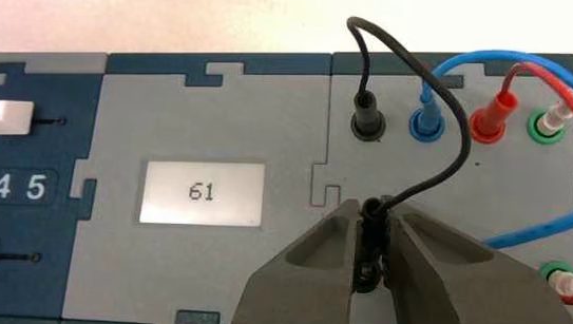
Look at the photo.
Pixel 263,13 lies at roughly 29.9 cm from the camera.
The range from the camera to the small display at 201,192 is 19.0 cm.
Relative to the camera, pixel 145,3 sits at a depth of 31.8 cm.
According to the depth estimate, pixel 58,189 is 20.2 cm from the camera.
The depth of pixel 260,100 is 19.2 cm.
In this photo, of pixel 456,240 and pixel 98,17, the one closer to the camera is pixel 456,240.
